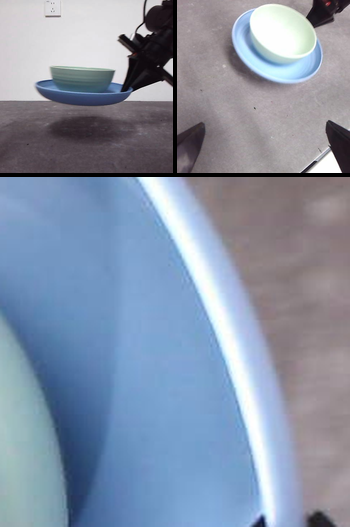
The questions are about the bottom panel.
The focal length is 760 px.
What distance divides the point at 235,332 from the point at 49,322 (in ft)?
0.209

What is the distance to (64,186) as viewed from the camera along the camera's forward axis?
0.517 feet

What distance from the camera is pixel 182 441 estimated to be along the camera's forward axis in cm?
14.4

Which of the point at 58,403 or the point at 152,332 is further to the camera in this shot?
the point at 58,403

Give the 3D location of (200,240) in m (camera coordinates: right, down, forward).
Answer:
(0.004, -0.018, 0.120)

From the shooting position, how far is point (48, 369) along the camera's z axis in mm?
172

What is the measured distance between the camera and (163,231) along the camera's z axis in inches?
5.44

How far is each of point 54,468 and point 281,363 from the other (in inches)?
3.21

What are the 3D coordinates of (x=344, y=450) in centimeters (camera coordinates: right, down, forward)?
(4.5, 2.7, 20.0)

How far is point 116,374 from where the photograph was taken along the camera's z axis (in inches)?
6.22

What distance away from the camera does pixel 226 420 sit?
135 millimetres

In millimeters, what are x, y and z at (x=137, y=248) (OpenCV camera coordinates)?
(-7, -20, 148)

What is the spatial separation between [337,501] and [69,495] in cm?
7.5

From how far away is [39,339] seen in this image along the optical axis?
17.3cm

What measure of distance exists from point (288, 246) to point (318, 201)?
0.015 metres

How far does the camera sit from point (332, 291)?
0.661 ft

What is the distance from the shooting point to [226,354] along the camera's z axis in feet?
0.391
